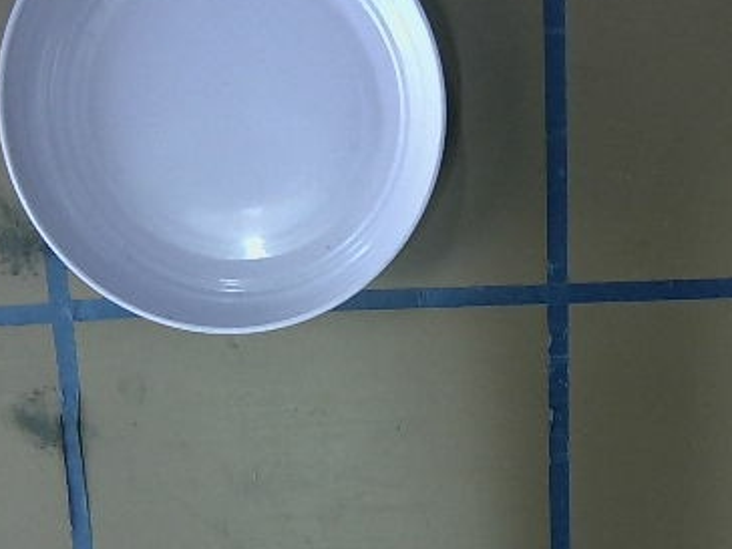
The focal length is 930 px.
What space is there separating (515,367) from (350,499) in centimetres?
10.6

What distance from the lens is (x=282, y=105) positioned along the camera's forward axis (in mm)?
435

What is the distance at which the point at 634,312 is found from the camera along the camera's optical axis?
0.436 m

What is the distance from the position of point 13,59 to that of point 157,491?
21.3 cm

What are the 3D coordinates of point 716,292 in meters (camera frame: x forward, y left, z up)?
(0.431, -0.167, -0.008)

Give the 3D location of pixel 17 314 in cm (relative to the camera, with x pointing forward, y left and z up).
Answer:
(46.3, 16.8, -2.0)

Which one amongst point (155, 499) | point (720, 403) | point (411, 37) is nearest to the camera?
point (411, 37)

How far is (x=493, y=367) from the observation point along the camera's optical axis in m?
0.445

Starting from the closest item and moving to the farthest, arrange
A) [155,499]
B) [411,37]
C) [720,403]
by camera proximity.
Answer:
[411,37], [720,403], [155,499]

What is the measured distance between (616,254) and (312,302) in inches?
5.68

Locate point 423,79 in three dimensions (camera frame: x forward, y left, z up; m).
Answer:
(0.413, -0.026, 0.086)

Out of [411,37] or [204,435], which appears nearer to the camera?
[411,37]

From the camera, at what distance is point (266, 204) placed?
1.448 ft

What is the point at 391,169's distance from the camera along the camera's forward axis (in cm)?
42.7

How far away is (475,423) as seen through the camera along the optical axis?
0.450 m

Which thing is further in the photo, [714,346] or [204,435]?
[204,435]

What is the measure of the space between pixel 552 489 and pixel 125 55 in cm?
28.8

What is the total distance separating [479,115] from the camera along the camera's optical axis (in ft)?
1.411

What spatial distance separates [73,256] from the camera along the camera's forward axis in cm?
42.8

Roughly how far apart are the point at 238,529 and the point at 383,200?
0.182m

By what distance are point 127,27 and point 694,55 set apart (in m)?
0.258

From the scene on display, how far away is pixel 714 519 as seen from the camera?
17.53 inches

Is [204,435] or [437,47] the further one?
[204,435]
